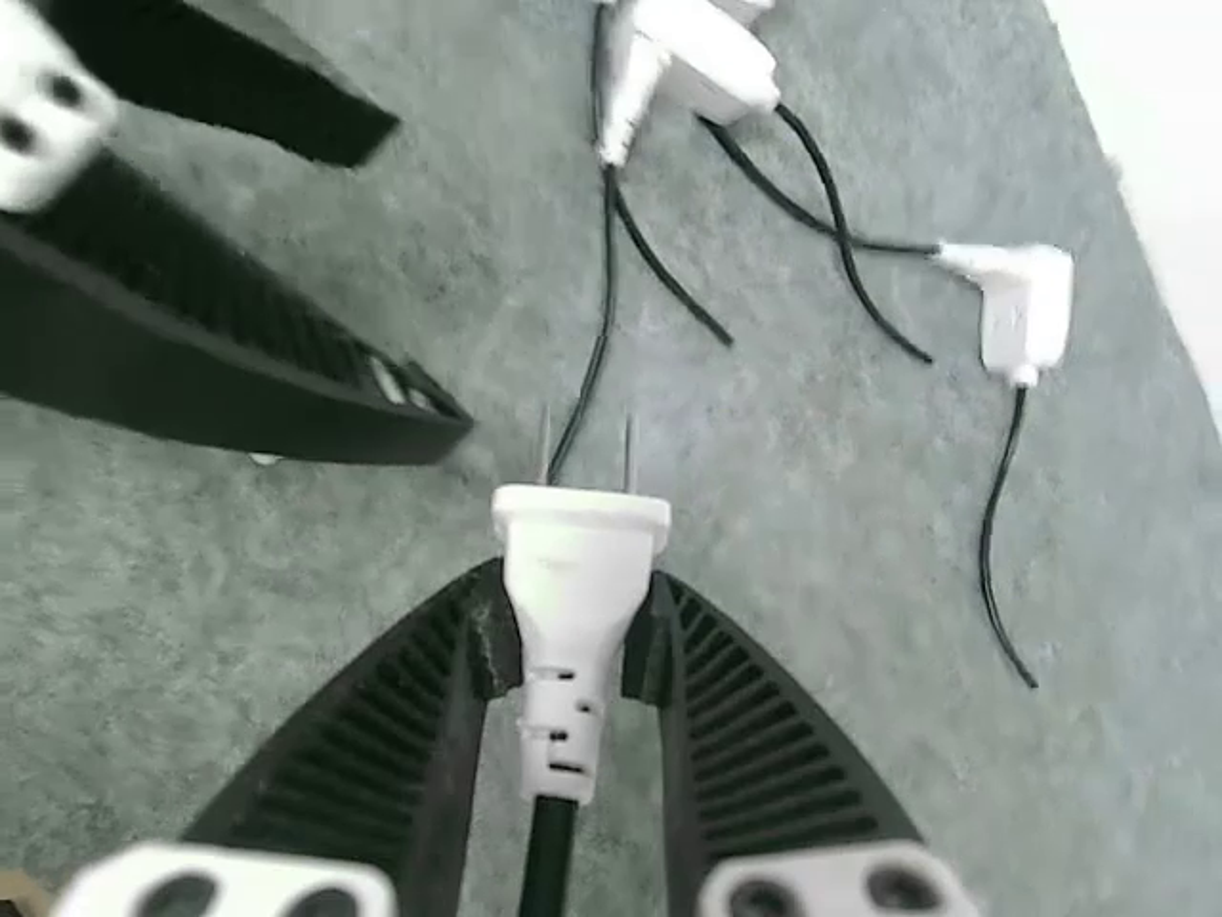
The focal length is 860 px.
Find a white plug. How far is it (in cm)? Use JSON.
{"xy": [575, 554], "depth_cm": 11.4}
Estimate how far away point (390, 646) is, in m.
0.103
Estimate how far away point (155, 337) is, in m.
0.086
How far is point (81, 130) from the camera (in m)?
0.089
